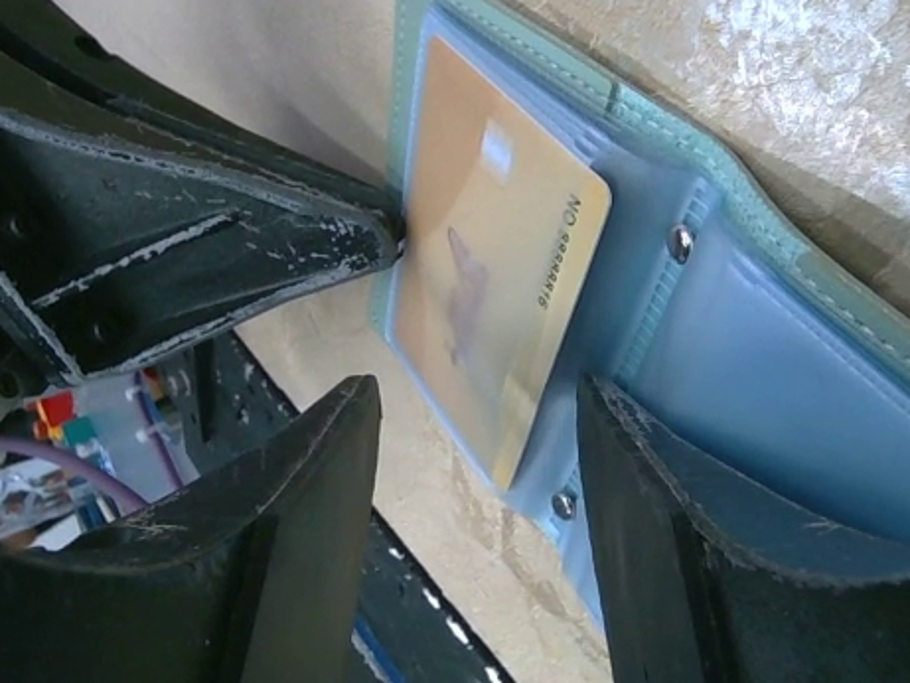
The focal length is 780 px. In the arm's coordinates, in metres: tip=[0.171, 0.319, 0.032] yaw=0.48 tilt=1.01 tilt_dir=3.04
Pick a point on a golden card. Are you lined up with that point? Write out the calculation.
Golden card: pixel (508, 214)
Going straight down, the gripper lands at: (519, 376)
Offset right in the image ≈ -0.003 m
Offset up in the image ≈ 0.034 m
Image right, in the arm's axes = (cos(yaw), sin(yaw)) = (cos(0.48), sin(0.48)) = (0.887, 0.462)
Image up, in the arm's axes = (-sin(yaw), cos(yaw)) = (-0.462, 0.887)
Move = offset right * image right + offset up * image up = -0.003 * (0.887, 0.462) + 0.034 * (-0.462, 0.887) = (-0.018, 0.029) m
Target = tip + move = (0.171, 0.319) + (-0.018, 0.029) = (0.153, 0.348) m
Distance to move = sqrt((-0.018)^2 + 0.029^2) = 0.034 m
Lined up (within 0.02 m)? 0.034 >= 0.02, so no
